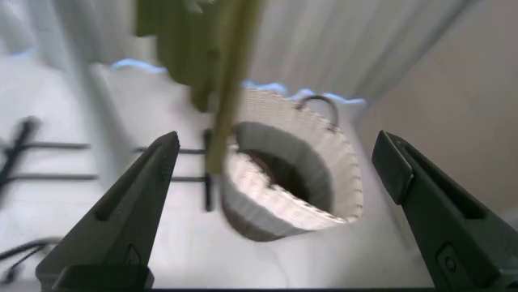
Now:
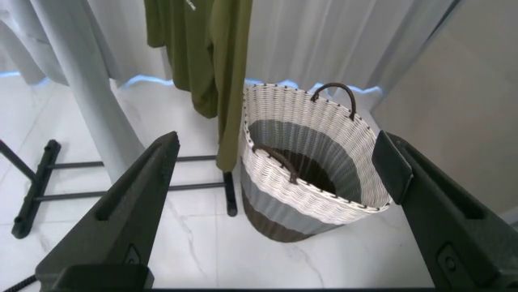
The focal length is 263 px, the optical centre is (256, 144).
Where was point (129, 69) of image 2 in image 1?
[117, 51]
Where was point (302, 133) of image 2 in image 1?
[285, 139]
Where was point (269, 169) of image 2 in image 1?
[250, 172]
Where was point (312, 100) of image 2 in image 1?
[298, 109]
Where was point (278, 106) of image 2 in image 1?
[265, 111]
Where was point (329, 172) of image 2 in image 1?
[306, 179]
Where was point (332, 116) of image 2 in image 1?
[314, 126]
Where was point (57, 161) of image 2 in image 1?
[34, 139]
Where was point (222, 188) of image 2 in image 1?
[202, 183]
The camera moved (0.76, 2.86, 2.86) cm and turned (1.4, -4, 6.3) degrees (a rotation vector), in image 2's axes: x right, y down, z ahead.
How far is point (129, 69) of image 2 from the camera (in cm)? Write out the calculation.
In image 1: (117, 51)
Lens distortion: small
Without the rotation = (117, 51) rotated by (-1.4, 4, -6.3) degrees = (132, 75)
Parallax in y = 75 − 69 = 6 px, too small to triangulate
Estimated depth ≈ 139.8 cm
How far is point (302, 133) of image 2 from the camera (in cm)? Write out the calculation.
In image 1: (285, 139)
Lens distortion: small
Without the rotation = (285, 139) rotated by (-1.4, 4, -6.3) degrees = (303, 141)
Parallax in y = 141 − 133 = 8 px, too small to triangulate
Estimated depth ≈ 98.0 cm
